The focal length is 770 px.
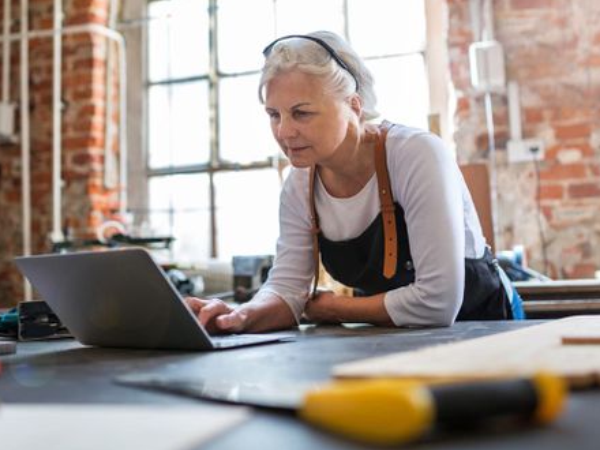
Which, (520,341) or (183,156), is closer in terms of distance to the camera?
(520,341)

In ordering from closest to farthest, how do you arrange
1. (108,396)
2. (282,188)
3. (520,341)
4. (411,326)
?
(108,396), (520,341), (411,326), (282,188)

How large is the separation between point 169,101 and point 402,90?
1.28 meters

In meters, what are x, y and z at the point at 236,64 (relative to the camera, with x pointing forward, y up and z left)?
(4.02, 0.84, 0.33)

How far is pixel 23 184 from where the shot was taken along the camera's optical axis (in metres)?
3.88

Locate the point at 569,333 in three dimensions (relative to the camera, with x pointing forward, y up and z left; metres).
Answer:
(0.90, -0.13, -0.31)

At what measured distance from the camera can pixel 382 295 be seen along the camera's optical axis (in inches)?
59.7

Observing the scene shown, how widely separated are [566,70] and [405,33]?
0.83 metres

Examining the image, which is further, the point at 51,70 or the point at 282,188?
the point at 51,70

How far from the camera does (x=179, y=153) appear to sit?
4082 mm

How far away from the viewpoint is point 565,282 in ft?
8.41

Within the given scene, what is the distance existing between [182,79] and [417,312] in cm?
295

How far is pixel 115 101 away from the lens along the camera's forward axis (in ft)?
13.3

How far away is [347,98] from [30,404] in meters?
1.24

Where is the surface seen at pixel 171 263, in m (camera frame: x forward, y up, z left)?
(3.06, -0.16, 0.52)

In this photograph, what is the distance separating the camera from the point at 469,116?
338cm

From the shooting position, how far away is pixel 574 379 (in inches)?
23.6

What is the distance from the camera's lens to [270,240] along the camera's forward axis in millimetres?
3833

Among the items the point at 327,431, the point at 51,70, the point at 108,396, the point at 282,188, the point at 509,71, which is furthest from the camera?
the point at 51,70

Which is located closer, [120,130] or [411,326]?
[411,326]

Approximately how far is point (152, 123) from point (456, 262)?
2942mm

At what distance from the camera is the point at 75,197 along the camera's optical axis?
3.91 meters

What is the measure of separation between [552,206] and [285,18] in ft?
5.41
